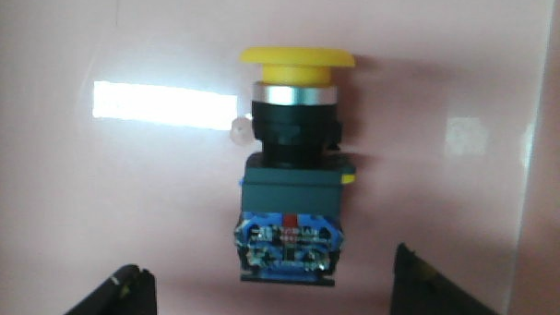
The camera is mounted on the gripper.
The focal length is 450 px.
| hand-cam up/down offset from the gripper axis to the button seen at [291, 182] | 1.5 centimeters up |
| end effector lateral offset to the button seen at [291, 182] | 0.6 centimeters right |
| the button seen at [291, 182] depth along approach from the fingertips | 4.0 centimeters |
